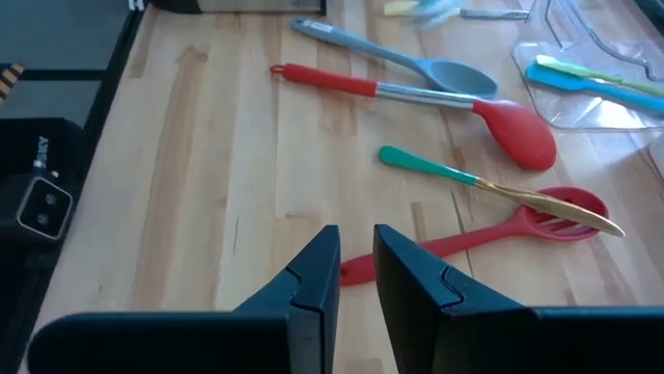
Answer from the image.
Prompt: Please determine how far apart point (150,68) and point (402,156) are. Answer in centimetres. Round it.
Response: Looks like 31 cm.

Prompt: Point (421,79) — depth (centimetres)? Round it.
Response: Roughly 41 cm.

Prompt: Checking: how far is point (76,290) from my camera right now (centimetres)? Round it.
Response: I'd estimate 28 cm.

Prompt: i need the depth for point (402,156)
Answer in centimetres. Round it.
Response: Somewhere near 35 cm.

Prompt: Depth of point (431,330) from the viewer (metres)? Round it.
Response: Point (431,330) sits about 0.07 m away.

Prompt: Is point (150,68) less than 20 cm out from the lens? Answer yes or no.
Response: no

